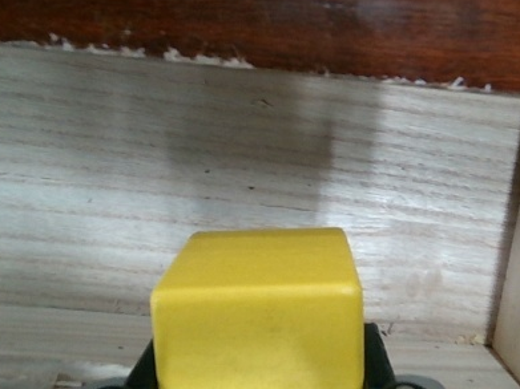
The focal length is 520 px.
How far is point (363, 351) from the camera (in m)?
0.125
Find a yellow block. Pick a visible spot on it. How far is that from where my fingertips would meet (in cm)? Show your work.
Where the fingertips would meet: at (268, 347), depth: about 16.4 cm
Yellow block: at (256, 310), depth: about 12.0 cm
Ahead = object depth - fingertip depth = 12.0 - 16.4 = -4.4 cm
Right of the fingertips: about 0.0 cm
Down from the fingertips: about -2.5 cm
Distance = sqrt(ahead^2 + right^2 + down^2) = sqrt((-4.4)^2 + 0.0^2 + (-2.5)^2) = 5.1 cm
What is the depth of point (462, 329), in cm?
23.2
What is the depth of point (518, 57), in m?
0.127
